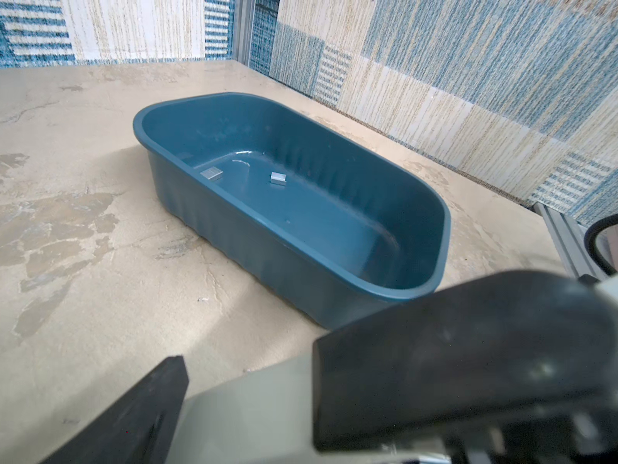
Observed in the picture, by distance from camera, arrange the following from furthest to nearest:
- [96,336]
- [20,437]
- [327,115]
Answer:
[327,115] > [96,336] > [20,437]

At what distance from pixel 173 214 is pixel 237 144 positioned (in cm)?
12.2

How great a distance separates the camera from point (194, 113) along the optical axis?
0.241 meters

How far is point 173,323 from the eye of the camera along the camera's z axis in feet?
0.529

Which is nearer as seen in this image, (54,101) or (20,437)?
(20,437)

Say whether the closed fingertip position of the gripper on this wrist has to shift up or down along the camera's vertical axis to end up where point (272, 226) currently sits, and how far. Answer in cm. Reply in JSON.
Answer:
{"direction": "up", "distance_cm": 5.1}

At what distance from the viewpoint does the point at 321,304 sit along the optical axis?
0.543 feet

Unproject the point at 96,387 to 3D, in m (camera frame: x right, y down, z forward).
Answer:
(-0.105, 0.072, 0.131)

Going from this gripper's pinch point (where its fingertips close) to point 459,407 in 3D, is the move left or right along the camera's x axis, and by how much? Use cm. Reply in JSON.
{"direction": "right", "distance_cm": 2.5}

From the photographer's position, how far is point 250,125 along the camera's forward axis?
0.294 m

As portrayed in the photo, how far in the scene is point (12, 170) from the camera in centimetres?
20.6

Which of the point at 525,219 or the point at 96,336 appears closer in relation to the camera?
the point at 96,336

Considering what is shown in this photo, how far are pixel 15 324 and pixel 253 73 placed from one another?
0.571 metres

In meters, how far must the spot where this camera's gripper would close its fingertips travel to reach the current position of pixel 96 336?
0.127

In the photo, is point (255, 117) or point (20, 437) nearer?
point (20, 437)

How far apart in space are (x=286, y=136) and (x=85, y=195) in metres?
0.193

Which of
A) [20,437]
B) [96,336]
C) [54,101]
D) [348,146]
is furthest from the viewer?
[54,101]

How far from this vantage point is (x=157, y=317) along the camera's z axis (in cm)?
16.1

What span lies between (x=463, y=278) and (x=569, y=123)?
14.94 inches

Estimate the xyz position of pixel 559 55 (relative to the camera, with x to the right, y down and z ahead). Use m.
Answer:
(0.390, -0.257, 0.396)

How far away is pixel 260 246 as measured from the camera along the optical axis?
165mm

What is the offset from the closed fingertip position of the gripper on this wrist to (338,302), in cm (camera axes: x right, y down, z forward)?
(1.9, -0.9, 5.9)

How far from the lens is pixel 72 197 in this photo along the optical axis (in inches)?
8.04

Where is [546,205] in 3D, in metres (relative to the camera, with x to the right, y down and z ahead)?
(0.455, -0.048, 0.498)

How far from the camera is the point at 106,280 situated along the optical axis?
0.550ft

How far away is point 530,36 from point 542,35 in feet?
0.045

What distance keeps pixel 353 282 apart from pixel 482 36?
20.45 inches
